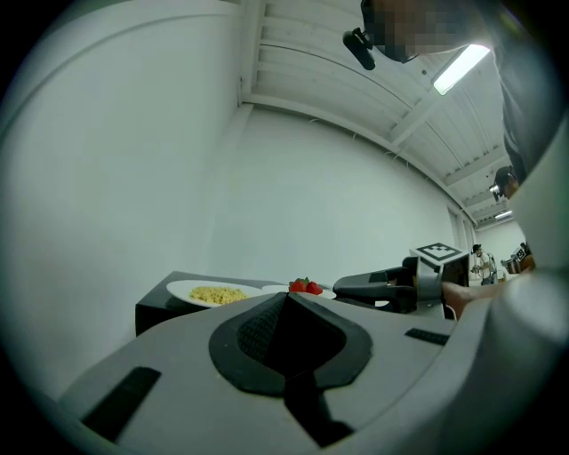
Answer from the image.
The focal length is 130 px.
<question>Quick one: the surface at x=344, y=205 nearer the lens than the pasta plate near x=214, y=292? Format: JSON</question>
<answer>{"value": false}</answer>
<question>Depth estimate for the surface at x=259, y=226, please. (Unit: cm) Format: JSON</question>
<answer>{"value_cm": 94.8}</answer>
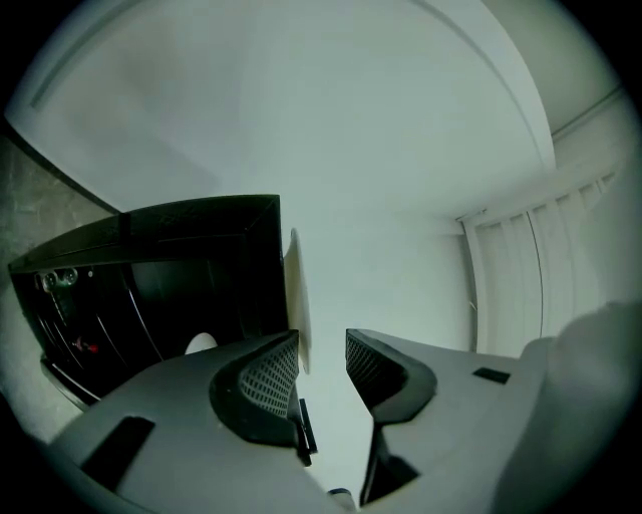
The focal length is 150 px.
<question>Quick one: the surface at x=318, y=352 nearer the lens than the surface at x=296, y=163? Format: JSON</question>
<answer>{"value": false}</answer>
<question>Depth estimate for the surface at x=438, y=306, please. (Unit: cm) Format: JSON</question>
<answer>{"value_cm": 102.4}</answer>
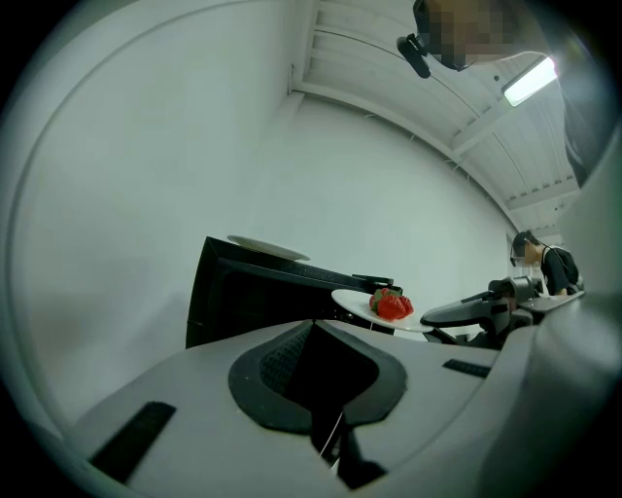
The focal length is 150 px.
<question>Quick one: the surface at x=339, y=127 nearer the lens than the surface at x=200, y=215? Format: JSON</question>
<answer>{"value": false}</answer>
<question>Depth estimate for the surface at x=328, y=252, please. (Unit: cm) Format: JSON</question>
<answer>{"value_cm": 103.9}</answer>
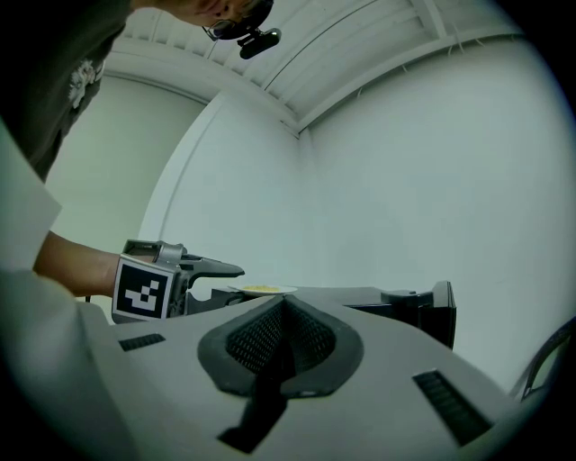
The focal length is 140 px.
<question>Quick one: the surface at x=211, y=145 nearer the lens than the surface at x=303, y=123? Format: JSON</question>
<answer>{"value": true}</answer>
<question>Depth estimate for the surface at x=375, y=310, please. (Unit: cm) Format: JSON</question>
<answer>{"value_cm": 15.7}</answer>
